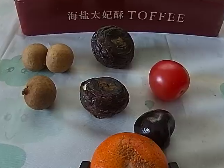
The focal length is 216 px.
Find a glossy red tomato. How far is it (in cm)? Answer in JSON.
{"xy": [168, 80], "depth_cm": 15.0}
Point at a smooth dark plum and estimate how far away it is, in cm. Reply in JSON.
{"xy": [154, 126], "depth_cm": 12.9}
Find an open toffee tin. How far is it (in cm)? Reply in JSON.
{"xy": [120, 18], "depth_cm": 20.6}
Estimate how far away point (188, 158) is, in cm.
13.9
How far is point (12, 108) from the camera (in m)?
0.151
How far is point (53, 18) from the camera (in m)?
0.198
